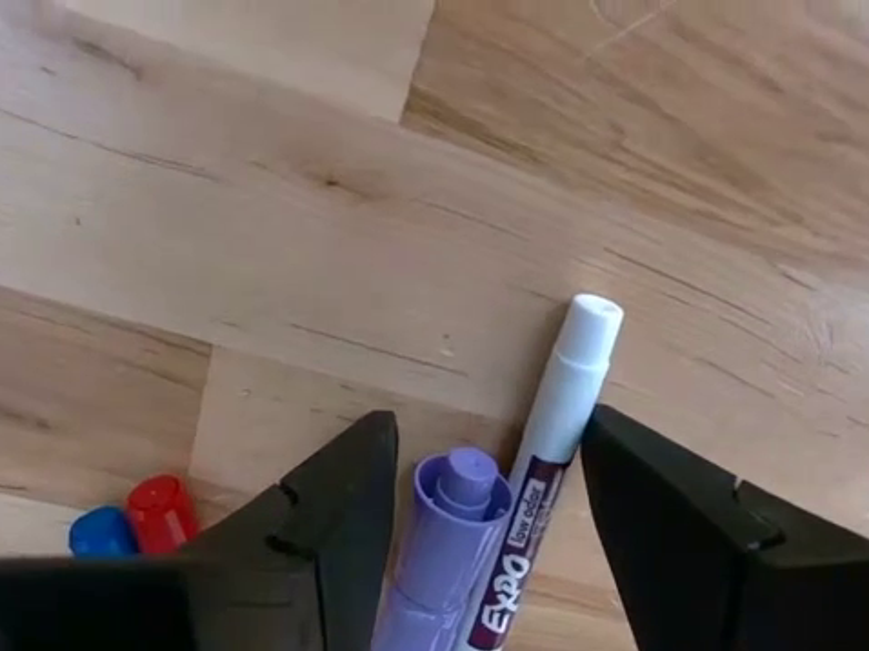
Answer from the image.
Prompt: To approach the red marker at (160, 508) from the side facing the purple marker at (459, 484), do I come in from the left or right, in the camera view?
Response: right

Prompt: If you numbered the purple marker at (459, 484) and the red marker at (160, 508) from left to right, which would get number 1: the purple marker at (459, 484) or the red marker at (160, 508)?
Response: the red marker

